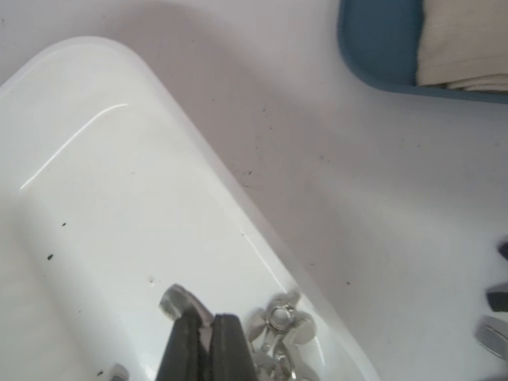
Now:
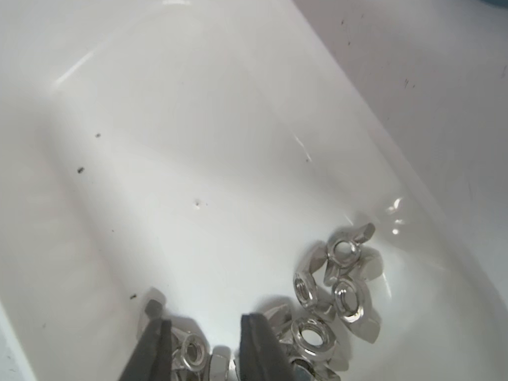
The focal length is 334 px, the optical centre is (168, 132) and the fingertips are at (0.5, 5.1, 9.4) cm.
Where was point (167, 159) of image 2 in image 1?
[123, 242]
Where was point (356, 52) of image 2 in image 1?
[277, 137]
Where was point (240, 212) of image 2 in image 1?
[188, 286]
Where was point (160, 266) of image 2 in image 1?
[123, 342]
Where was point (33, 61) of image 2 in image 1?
[3, 168]
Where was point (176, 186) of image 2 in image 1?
[132, 266]
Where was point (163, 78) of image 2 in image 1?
[116, 170]
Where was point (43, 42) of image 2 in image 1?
[12, 150]
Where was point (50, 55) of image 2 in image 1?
[19, 159]
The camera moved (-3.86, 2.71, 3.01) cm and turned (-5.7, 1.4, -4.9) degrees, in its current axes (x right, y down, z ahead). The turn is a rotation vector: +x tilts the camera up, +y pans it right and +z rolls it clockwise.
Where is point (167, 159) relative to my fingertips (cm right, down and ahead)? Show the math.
Same point in image 1: (123, 242)
Lens distortion: small
Without the rotation = (123, 242) rotated by (5.7, -1.4, 4.9) degrees = (108, 202)
Parallax in x = 108 − 167 = -59 px
Pixels from centre = 108 − 168 = -60 px
Depth = (focal length × move right − pixels from centre × move ahead) / parallax = (334 × (-3.86) − (-60) × 3.01) / (-59) = (-1289.24 − (-180.6)) / (-59) = -1108.64 / (-59) = 18.8 cm
Right of the camera = (x − centre x) × depth / focal length = (167 − 168) × 18.8 / 334 = -0.1 cm
Down from the camera = (y − centre y) × depth / focal length = (159 − 132) × 18.8 / 334 = 1.5 cm
Offset = (right, down, depth) − fingertips = (-0.1, 1.5, 18.8) − (0.5, 5.1, 9.4) = (-0.6, -3.6, 9.4) cm
Between the fingers? no
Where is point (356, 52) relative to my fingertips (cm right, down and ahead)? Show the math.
Same point in image 1: (277, 137)
Lens distortion: small
Without the rotation = (277, 137) rotated by (5.7, -1.4, 4.9) degrees = (269, 113)
Parallax in x = 269 − 356 = -87 px
Pixels from centre = 269 − 168 = 101 px
Depth = (focal length × move right − pixels from centre × move ahead) / parallax = (334 × (-3.86) − 101 × 3.01) / (-87) = (-1289.24 − 304.01) / (-87) = -1593.25 / (-87) = 18.3 cm
Right of the camera ≈ 10.3 cm
Down from the camera ≈ -4.1 cm
Offset = (right, down, depth) − fingertips = (10.3, -4.1, 18.3) − (0.5, 5.1, 9.4) = (9.8, -9.2, 8.9) cm
Between the fingers? no
